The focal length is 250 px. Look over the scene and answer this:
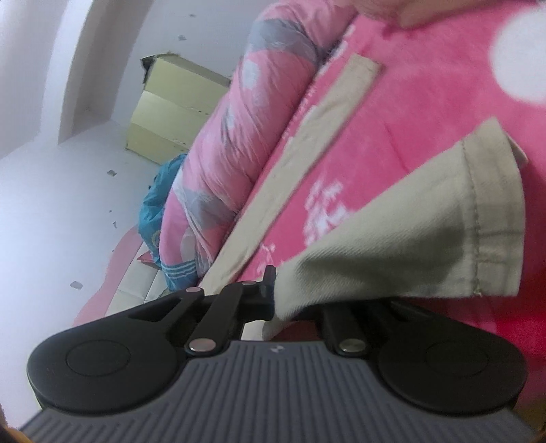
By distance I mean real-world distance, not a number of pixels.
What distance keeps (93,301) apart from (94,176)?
126.5 cm

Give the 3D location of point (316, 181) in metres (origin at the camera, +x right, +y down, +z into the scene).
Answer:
(0.057, -0.042, 0.368)

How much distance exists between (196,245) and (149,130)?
1.88 metres

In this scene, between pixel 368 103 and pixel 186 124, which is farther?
pixel 186 124

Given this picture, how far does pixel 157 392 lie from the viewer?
37 millimetres

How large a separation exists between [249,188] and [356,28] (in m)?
0.60

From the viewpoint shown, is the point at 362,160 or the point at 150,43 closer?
the point at 362,160

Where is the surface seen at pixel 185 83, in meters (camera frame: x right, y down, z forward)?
(-0.848, -1.180, 2.062)

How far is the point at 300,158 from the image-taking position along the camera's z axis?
0.51 m

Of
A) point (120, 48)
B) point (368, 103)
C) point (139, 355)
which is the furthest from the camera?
point (120, 48)

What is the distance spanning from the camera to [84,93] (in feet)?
6.98

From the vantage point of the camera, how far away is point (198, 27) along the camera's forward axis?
2014 mm

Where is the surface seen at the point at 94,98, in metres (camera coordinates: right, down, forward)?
(-2.288, -1.404, 2.371)

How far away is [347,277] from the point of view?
0.279 feet

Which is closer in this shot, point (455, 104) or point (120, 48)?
point (455, 104)

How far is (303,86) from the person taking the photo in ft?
2.38

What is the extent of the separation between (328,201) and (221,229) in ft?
2.14

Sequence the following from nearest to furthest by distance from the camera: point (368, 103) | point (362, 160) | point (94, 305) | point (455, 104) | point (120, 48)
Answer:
point (455, 104) < point (362, 160) < point (368, 103) < point (94, 305) < point (120, 48)

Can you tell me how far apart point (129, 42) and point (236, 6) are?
124.3 centimetres

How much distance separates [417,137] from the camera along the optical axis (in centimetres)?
18.9

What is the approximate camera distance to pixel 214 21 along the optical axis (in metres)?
1.99

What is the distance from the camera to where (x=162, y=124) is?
222.1 centimetres

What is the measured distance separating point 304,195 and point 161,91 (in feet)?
7.65
